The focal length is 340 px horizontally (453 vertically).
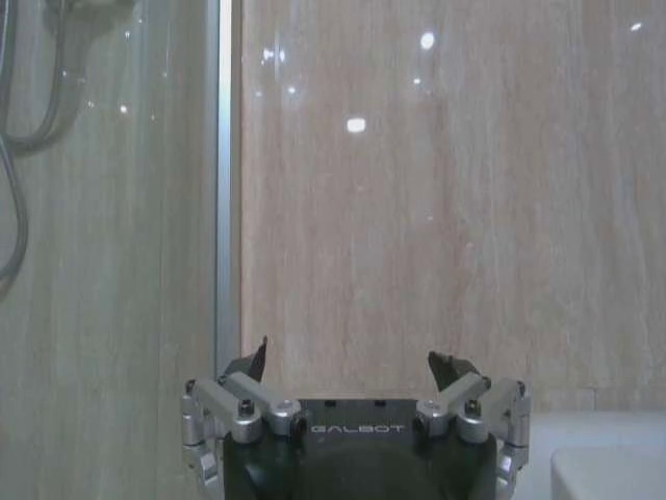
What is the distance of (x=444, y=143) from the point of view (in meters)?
0.588

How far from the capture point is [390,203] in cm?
58.7

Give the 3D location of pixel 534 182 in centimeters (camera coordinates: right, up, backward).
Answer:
(33.6, 9.5, -56.9)

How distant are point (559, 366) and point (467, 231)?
0.213 m

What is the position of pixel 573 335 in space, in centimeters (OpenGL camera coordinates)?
(38.2, -9.3, -54.0)

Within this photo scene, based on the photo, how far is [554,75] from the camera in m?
0.582

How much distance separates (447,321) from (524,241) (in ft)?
0.536

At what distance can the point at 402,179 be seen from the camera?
0.589m

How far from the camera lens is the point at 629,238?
547mm

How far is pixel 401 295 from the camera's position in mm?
570

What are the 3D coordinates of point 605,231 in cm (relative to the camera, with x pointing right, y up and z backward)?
(44.2, 3.3, -55.1)

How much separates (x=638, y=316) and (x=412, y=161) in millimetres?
401

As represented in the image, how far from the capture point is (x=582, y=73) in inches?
22.78

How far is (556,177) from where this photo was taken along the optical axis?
566 millimetres

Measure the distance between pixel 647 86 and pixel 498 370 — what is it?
43.9 cm

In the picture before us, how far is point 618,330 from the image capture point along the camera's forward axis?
1.755 ft

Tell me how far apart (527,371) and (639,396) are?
0.168 meters

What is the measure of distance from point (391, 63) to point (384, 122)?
8.6 centimetres
